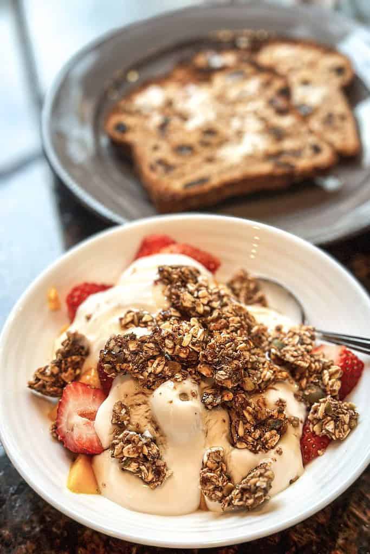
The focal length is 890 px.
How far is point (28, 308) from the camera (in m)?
0.455
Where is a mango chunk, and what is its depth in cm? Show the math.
Pixel: (83, 476)
Endpoints: (78, 454), (85, 493)
Size in the image = √((85 - 78)² + (493 - 454)²) = 40 px
Physical size ≈ 1.8 cm
Depth = focal length · physical size / size in the image = 890 · 1.8 / 40 = 40.0 cm
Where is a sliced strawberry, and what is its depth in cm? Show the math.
Pixel: (79, 418)
Endpoints: (77, 381), (79, 453)
Size in the image = √((79 - 77)² + (453 - 381)²) = 72 px
Physical size ≈ 3.4 cm
Depth = focal length · physical size / size in the image = 890 · 3.4 / 72 = 42.0 cm
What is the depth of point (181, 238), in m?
0.494
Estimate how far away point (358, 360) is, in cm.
43.4
